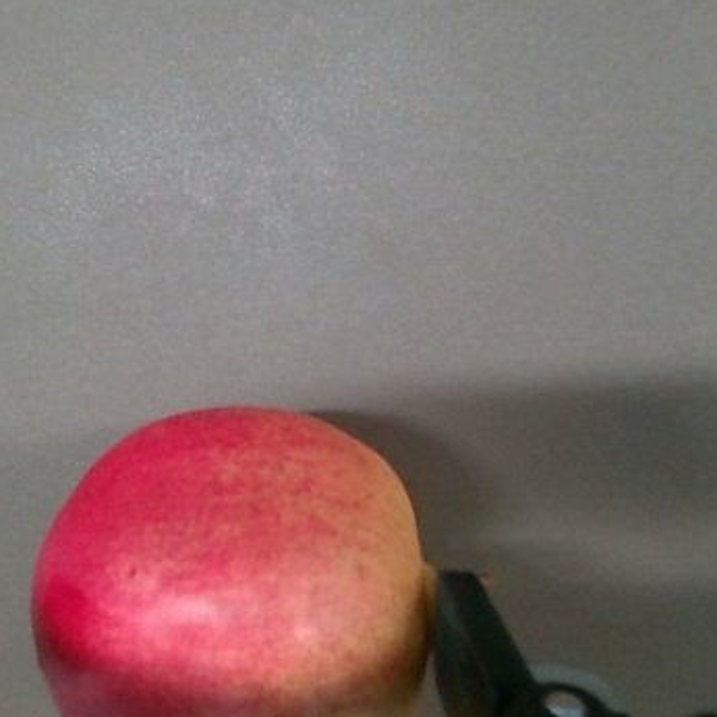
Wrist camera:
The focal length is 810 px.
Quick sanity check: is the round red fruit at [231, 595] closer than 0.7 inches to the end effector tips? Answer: no
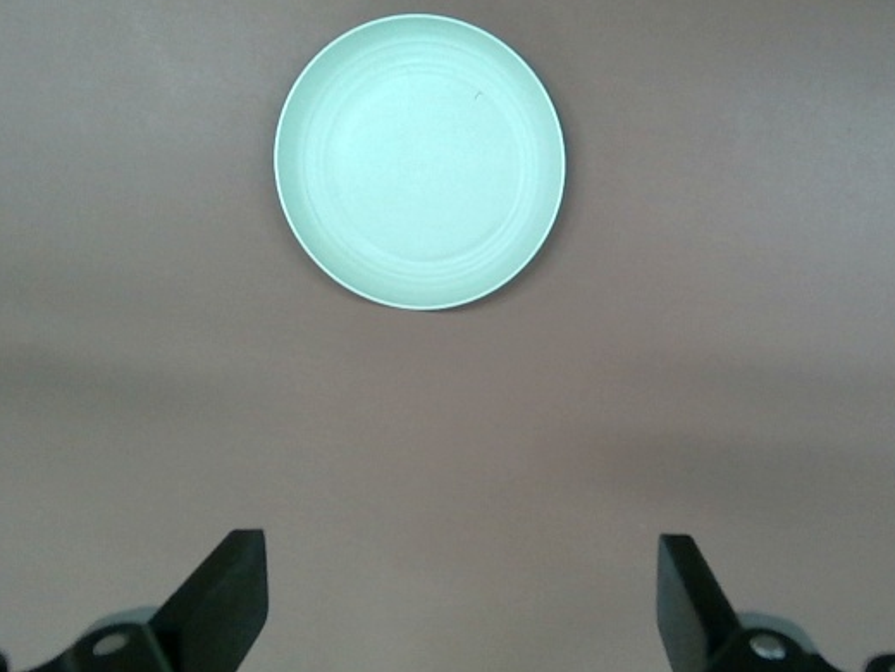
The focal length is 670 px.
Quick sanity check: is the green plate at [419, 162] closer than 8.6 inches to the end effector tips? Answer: no
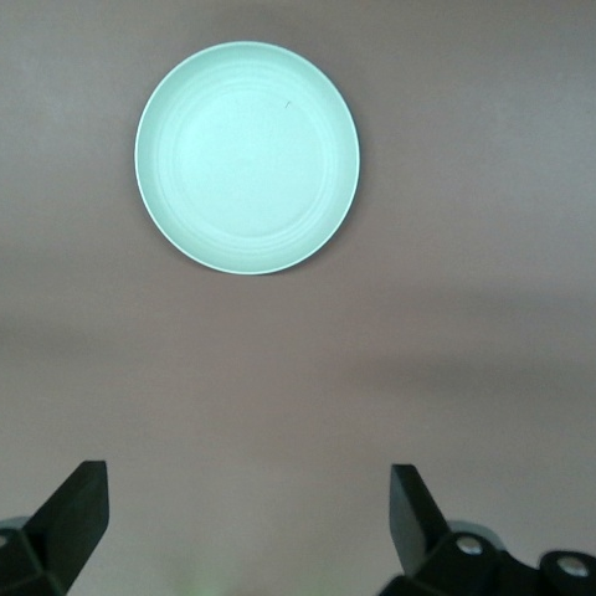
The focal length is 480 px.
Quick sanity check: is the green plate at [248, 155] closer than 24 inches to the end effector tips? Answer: yes
